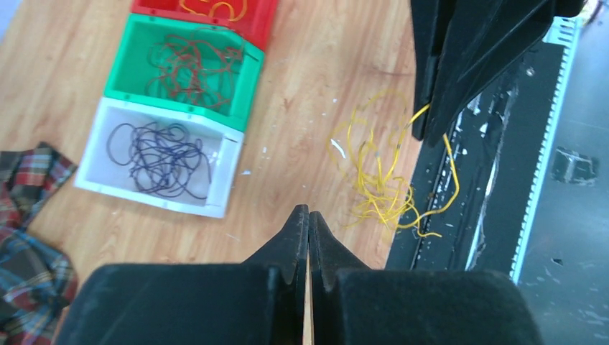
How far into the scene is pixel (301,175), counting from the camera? 44.5 cm
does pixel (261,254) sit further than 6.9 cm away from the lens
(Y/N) Y
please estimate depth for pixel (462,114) 44.3 cm
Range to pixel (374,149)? 44.2 cm
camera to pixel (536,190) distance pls 41.5 cm
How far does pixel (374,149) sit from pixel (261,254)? 37.4 cm
